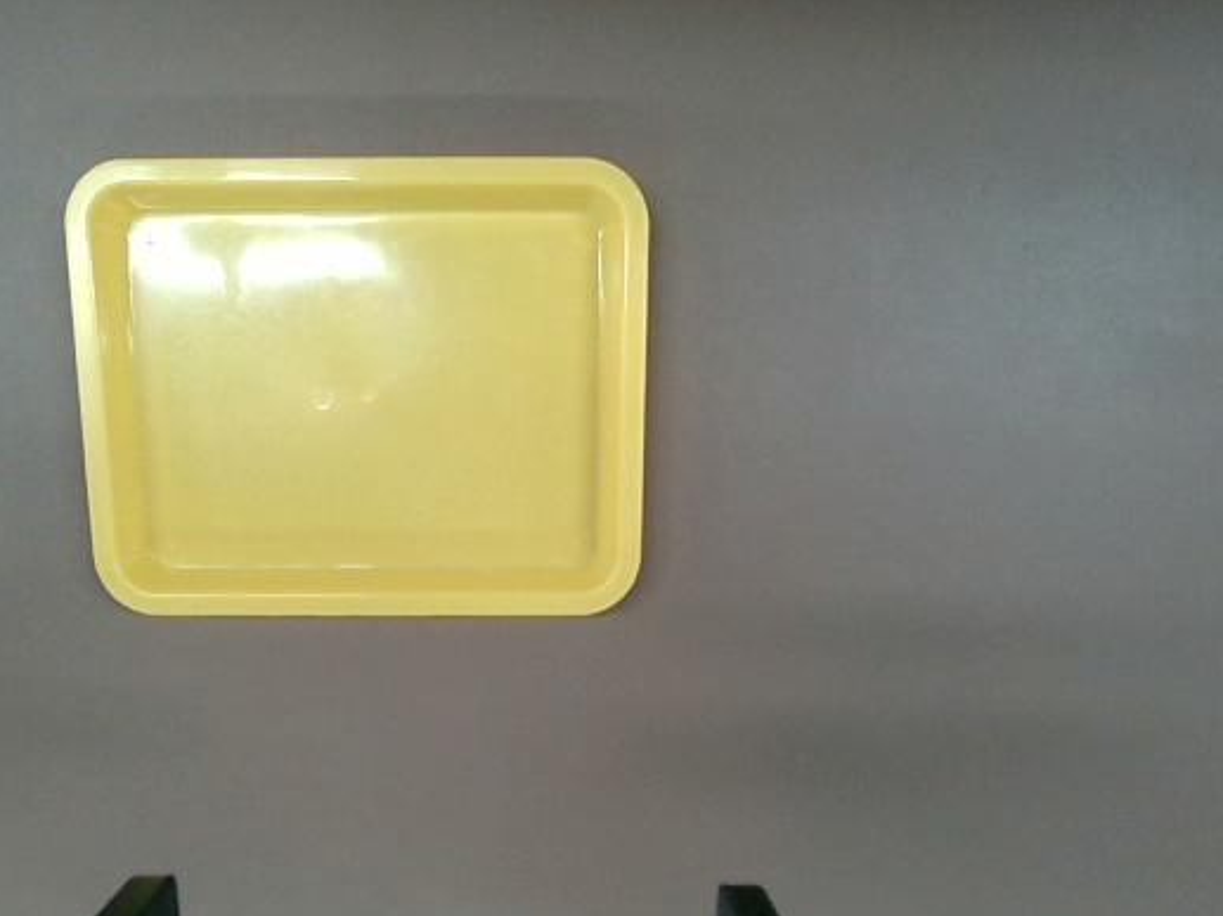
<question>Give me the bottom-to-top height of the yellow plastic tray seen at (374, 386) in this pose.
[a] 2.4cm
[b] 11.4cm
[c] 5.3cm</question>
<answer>[a]</answer>
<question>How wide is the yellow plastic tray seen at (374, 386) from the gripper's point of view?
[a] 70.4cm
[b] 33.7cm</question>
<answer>[b]</answer>
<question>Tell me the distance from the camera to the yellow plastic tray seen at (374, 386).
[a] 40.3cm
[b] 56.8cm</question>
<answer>[b]</answer>
